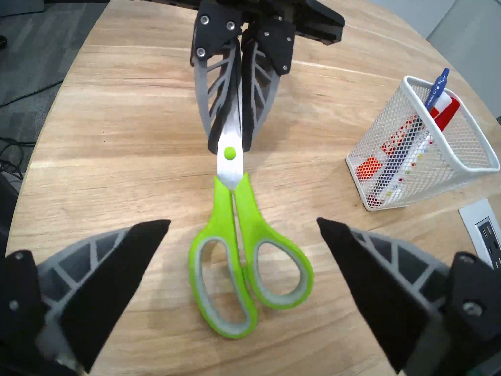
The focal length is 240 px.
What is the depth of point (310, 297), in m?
0.176
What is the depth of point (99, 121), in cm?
20.9
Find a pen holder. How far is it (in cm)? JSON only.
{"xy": [403, 161], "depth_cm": 18.9}
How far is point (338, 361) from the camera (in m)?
0.153
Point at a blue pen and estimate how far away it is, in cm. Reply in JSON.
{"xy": [438, 88], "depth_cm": 18.9}
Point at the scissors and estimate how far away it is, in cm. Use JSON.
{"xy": [230, 180], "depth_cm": 15.4}
